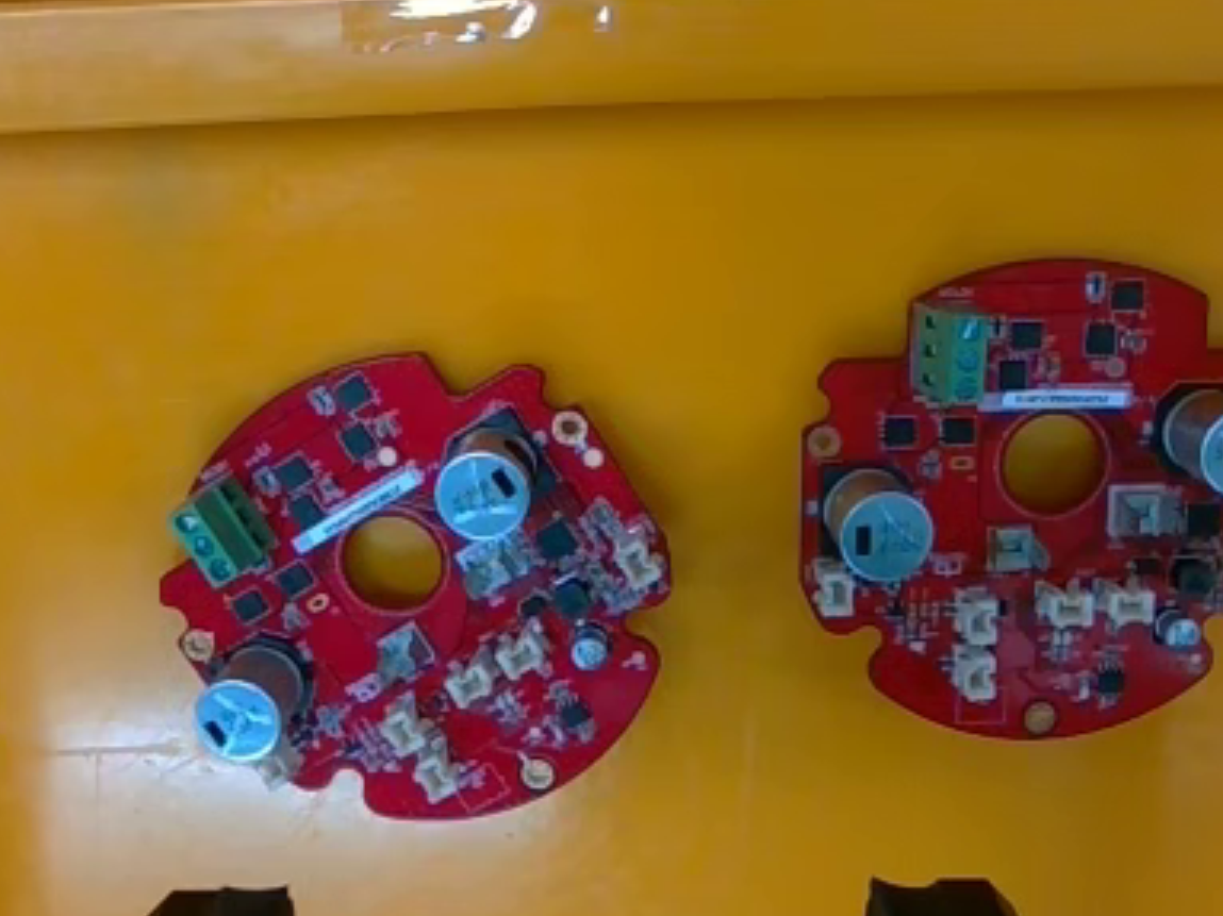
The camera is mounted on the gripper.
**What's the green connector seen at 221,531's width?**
0.014 metres

